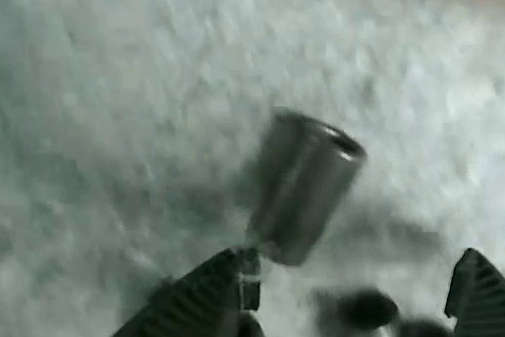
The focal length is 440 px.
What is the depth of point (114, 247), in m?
0.13
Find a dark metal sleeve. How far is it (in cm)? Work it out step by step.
Location: (310, 161)
Edge pixels: (261, 242), (327, 125)
Size in pixels = √((327 - 261)² + (242 - 125)²) = 134 px
Real size ≈ 3.7 cm
Depth = focal length × real size / size in pixels = 440 × 3.7 / 134 = 12.1 cm
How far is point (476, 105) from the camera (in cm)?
11.1
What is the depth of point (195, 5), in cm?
10.3
